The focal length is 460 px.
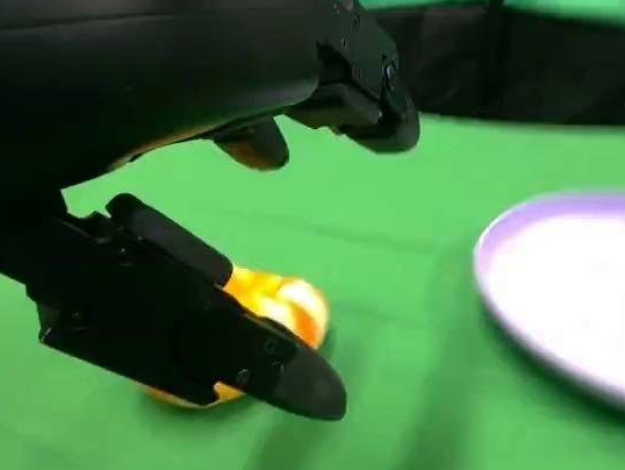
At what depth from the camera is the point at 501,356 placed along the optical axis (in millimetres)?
238

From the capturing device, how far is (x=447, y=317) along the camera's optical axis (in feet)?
0.880

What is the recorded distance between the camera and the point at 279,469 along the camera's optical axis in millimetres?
201

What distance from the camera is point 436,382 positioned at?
9.05 inches

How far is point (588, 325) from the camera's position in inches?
9.63

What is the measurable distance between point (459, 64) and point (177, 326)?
87.5 centimetres

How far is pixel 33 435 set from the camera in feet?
0.760

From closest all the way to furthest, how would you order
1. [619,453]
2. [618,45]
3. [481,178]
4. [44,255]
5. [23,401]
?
1. [44,255]
2. [619,453]
3. [23,401]
4. [481,178]
5. [618,45]

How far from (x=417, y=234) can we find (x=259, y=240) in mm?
122

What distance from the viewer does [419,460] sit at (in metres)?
0.197

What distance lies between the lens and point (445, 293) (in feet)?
0.936

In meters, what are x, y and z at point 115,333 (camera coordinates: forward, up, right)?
(0.084, -0.018, -0.036)

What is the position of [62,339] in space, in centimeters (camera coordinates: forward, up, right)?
(8.0, -1.8, -4.3)

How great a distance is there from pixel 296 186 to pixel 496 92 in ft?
1.902

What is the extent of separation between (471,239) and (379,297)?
9.3 cm

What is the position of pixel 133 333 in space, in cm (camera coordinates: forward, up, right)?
(8.6, -1.8, -3.3)

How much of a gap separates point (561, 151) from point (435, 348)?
29.7 centimetres

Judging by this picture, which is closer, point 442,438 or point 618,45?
point 442,438

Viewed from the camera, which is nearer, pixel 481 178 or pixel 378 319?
pixel 378 319

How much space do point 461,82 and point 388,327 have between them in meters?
0.720

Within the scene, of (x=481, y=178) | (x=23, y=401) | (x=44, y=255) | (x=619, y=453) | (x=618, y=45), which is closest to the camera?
(x=44, y=255)

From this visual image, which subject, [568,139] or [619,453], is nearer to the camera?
[619,453]

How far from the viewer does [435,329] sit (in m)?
0.260
